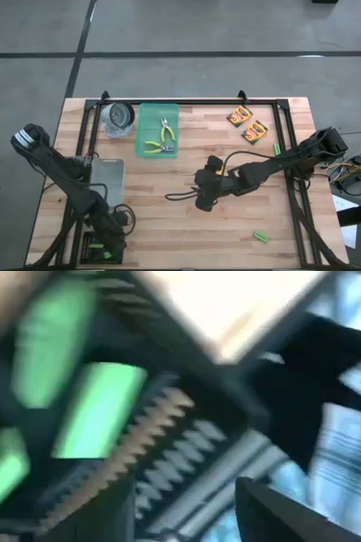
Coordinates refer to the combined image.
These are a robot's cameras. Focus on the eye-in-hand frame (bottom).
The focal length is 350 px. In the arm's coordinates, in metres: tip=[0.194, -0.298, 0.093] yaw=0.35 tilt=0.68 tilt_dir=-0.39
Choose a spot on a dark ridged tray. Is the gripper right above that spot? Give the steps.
Dark ridged tray: at (162, 443)
Where the gripper would land: (99, 380)
Error right in the image ≈ 0.022 m
Error up in the image ≈ -0.037 m
Image right, in the arm's axes = (cos(yaw), sin(yaw)) = (cos(0.35), sin(0.35)) = (0.939, 0.343)
Image up, in the arm's axes = (-sin(yaw), cos(yaw)) = (-0.343, 0.939)
Move = error right × image right + error up × image up = 0.022 × (0.939, 0.343) + (-0.037) × (-0.343, 0.939) = (0.033, -0.027) m
New position = tip + move = (0.194, -0.298) + (0.033, -0.027) = (0.227, -0.325) m
Length of the move = √(0.033² + (-0.027)²) = 0.043 m
Lined up (within 0.02 m)? 0.043 ≥ 0.02, so no
